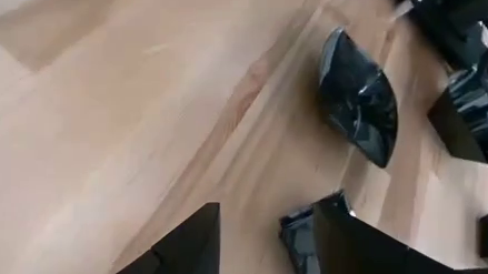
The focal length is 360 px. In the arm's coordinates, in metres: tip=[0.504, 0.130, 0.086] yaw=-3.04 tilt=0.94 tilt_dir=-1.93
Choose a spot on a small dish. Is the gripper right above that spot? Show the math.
Small dish: pixel (301, 256)
Spot straight below the gripper: (168, 257)
Gap right in the picture ≈ 0.077 m
Gap up in the picture ≈ 0.007 m
Picture right, in the arm's axes = (cos(yaw), sin(yaw)) = (cos(-3.04), sin(-3.04)) = (-0.995, -0.101)
Picture up, in the arm's axes = (-sin(yaw), cos(yaw)) = (0.101, -0.995)
Move = gap right × picture right + gap up × picture up = 0.077 × (-0.995, -0.101) + 0.007 × (0.101, -0.995) = (-0.076, -0.015) m
Target = tip + move = (0.504, 0.130) + (-0.076, -0.015) = (0.428, 0.115) m
Length of the move = √((-0.076)² + (-0.015)²) = 0.077 m
Lined up (within 0.02 m)? 0.077 ≥ 0.02, so no
